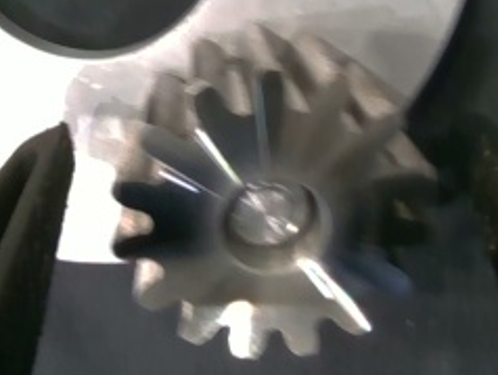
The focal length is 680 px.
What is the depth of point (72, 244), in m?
0.149
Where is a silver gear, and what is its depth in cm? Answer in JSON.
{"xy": [268, 164], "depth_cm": 10.7}
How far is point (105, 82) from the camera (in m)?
0.132
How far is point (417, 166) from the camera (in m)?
0.112
